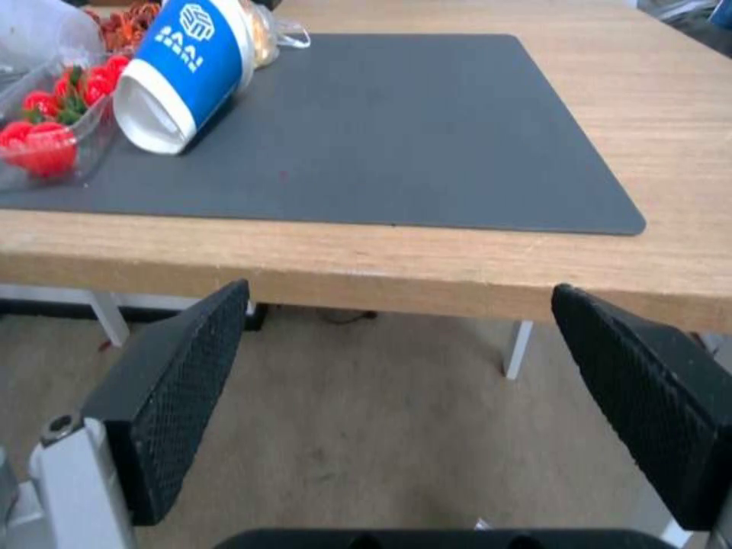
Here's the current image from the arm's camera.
<question>Give an estimate of the distance between the spot at (579, 345) and the spot at (518, 228).
A. 28.2cm
B. 13.9cm</question>
<answer>B</answer>
<question>Checking: how far is the spot at (376, 371) from the spot at (305, 49)?
A. 41.6cm
B. 12.7cm
C. 75.1cm
D. 23.0cm</question>
<answer>C</answer>
<question>What's the range from the camera to the spot at (334, 360)?
A. 58.1cm
B. 112.2cm</question>
<answer>B</answer>
<question>Is it more than 20cm from the camera to the spot at (579, 345)?
A. Yes
B. No</question>
<answer>B</answer>
<question>The spot at (376, 371): less than 200cm from camera?
A. No
B. Yes</question>
<answer>B</answer>
<question>Work out which of the spot at (84, 367) and the spot at (518, 228) is closer to the camera.
A. the spot at (84, 367)
B. the spot at (518, 228)</question>
<answer>B</answer>
<question>Judging from the image, how far is the spot at (302, 490) from the spot at (334, 360)?
A. 31.6cm
B. 56.4cm</question>
<answer>A</answer>
